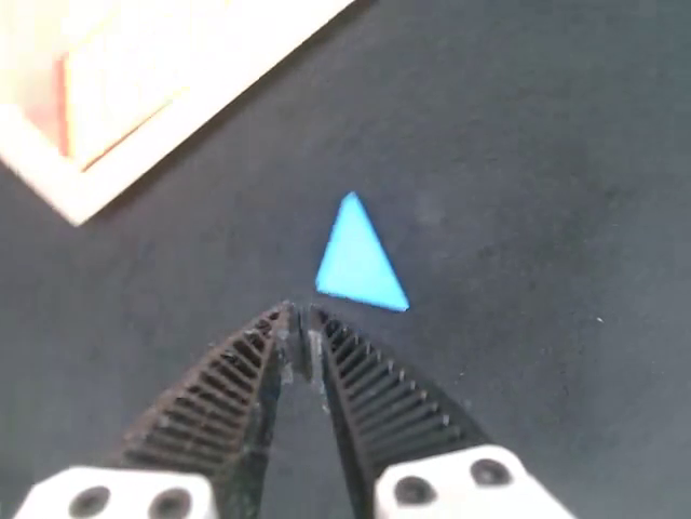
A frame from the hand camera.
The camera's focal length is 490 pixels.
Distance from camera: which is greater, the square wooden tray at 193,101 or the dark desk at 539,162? The dark desk.
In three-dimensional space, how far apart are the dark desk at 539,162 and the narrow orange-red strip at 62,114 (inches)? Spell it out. Six inches.
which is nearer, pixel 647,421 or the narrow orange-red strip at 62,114 The narrow orange-red strip at 62,114.
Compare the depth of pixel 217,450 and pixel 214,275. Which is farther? Pixel 214,275.
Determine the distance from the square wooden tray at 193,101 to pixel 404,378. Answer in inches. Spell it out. Four inches.
